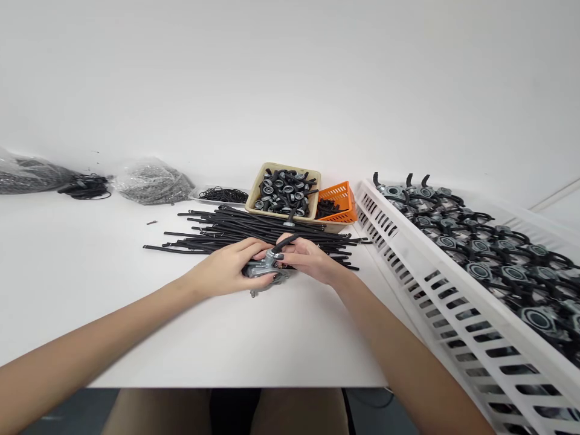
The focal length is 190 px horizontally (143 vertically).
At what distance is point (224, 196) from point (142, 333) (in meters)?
0.378

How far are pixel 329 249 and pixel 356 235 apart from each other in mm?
136

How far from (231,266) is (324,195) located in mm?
361

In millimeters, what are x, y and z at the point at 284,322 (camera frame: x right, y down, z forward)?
(-8, 191, 264)

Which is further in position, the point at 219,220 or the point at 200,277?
the point at 219,220

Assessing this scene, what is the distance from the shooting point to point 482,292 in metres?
0.223

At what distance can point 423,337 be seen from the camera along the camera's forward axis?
28.5 centimetres

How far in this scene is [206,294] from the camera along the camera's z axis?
24.2cm

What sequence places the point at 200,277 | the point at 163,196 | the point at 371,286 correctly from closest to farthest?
the point at 200,277 → the point at 371,286 → the point at 163,196

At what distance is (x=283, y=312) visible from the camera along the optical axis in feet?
0.903

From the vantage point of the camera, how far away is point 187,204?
47.1 cm

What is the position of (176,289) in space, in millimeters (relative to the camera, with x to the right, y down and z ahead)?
(-141, 118, 232)

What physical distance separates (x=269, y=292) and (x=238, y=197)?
32.9cm

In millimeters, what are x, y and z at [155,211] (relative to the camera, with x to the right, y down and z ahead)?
(-314, -18, 433)

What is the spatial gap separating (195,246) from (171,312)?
0.477 ft

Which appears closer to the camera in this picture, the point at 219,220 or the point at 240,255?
the point at 240,255

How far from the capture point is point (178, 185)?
18.17 inches

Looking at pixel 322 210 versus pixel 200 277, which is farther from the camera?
pixel 322 210

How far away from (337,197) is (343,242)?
183mm

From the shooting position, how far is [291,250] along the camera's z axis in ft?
1.002

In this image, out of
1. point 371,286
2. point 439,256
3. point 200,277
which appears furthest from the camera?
point 371,286

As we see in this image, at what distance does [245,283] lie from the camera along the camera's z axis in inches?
9.75

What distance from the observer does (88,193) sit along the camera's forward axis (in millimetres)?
428
